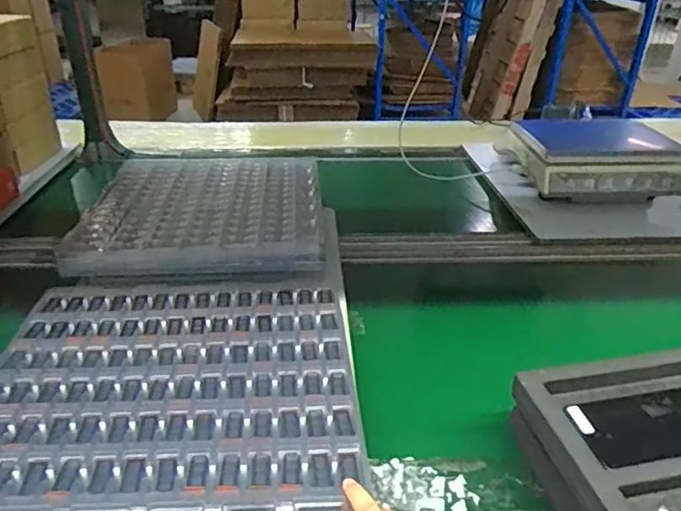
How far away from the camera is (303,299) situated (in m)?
0.741

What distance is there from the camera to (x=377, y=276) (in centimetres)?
152.3

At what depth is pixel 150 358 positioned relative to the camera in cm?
62.8

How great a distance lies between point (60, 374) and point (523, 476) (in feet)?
1.664

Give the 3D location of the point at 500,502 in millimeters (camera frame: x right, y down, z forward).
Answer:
(155, 240, 524)

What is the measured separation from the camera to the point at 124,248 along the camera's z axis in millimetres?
816

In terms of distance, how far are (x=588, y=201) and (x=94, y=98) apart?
3.572 ft

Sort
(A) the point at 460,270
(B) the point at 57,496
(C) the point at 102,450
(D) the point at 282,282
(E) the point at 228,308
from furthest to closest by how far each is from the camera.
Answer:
(A) the point at 460,270
(D) the point at 282,282
(E) the point at 228,308
(C) the point at 102,450
(B) the point at 57,496

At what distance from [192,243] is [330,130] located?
1.109m

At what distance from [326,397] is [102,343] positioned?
0.923 feet

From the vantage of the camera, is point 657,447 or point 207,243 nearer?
point 657,447

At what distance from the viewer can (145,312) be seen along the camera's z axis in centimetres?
70.5

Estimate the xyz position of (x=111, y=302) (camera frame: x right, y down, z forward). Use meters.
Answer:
(-0.309, 0.063, 0.728)

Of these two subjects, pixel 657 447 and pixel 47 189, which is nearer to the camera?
pixel 657 447

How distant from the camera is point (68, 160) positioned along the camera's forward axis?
1.331 m

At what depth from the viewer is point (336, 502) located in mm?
469

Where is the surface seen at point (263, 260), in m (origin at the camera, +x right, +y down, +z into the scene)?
(-0.114, 0.008, 0.801)

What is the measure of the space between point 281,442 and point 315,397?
0.072m

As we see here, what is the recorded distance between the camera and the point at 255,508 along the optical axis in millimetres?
456

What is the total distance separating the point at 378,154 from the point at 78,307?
85.3 cm

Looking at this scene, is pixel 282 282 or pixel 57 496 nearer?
pixel 57 496

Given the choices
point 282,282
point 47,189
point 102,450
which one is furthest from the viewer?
point 47,189

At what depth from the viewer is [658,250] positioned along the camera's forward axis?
0.962 meters
